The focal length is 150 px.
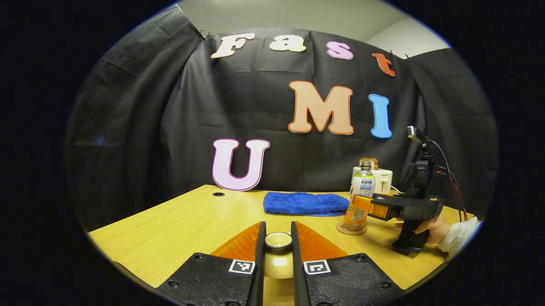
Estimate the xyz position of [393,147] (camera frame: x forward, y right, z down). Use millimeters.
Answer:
(703, 760, -52)

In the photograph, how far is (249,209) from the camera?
489mm

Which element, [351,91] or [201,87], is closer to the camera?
[351,91]

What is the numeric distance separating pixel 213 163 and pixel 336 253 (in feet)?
2.70

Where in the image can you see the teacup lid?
[278, 240]

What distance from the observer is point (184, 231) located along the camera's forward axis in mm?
265

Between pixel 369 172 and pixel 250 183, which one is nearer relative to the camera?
pixel 369 172

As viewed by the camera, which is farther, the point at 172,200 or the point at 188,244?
the point at 172,200

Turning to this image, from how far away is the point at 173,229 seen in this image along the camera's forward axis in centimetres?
25.8

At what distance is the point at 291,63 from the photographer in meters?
0.75

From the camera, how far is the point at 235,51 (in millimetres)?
796

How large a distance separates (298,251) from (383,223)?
436 millimetres

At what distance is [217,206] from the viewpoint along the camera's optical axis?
1.567 feet

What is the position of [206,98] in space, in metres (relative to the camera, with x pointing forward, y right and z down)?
(0.832, -0.434, -0.402)

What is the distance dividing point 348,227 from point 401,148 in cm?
78.6

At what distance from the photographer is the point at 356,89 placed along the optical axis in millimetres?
719

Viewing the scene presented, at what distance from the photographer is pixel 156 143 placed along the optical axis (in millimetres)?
660

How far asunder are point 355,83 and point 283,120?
54.8cm

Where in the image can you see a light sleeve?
(460, 231)
